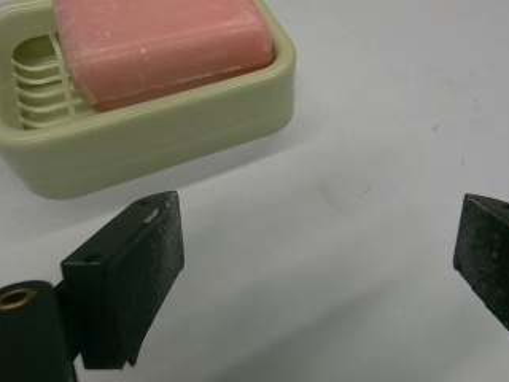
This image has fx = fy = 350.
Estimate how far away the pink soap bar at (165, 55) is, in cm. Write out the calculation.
Actual size ≈ 7.6 cm
Edges: (64, 55), (272, 55)
Size in pixels = 272 − 64 = 208 px
Distance = focal length × actual size ÷ size in pixels = 350 × 7.6 ÷ 208 = 12.8 cm
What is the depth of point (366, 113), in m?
0.177
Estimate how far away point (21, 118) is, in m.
0.131
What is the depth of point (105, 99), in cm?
12.6
